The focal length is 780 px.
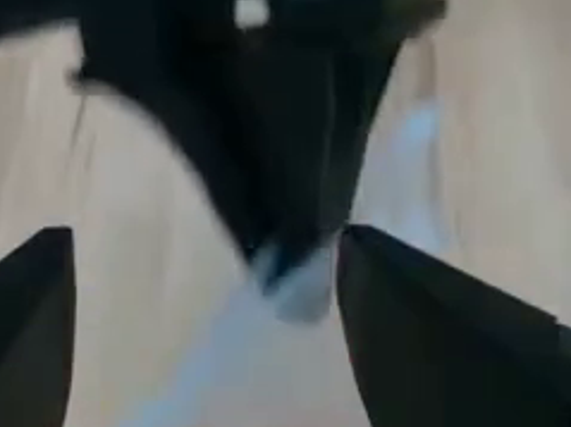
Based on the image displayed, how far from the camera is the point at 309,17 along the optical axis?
143mm

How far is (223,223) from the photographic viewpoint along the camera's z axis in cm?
17.9

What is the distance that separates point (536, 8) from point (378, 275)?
36.4cm

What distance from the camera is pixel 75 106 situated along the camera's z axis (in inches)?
15.57

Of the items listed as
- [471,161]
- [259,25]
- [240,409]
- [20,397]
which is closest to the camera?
[20,397]

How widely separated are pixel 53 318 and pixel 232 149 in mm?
90

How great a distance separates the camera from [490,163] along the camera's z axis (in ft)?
1.245

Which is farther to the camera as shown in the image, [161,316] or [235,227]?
[161,316]

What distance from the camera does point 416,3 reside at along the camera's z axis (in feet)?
0.485

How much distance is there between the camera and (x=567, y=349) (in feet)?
0.253

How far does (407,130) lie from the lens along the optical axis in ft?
1.272

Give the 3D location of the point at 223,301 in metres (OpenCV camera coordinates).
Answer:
(-0.029, 0.038, 0.346)

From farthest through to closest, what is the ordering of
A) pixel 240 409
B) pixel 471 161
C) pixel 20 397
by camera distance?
pixel 471 161 > pixel 240 409 > pixel 20 397

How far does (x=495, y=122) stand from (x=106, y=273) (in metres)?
0.198

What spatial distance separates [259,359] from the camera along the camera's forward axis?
33.4cm

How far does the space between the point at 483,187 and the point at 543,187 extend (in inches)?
1.00

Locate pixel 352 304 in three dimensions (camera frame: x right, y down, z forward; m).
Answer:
(0.008, 0.011, 0.104)

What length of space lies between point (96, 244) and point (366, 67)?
22.1 centimetres

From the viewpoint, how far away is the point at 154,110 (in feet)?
0.554

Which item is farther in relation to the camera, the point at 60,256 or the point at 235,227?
the point at 235,227

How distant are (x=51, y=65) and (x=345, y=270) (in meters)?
0.340

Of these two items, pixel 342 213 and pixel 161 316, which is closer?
pixel 342 213

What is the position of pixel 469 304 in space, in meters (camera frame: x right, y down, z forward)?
(0.018, 0.009, 0.086)
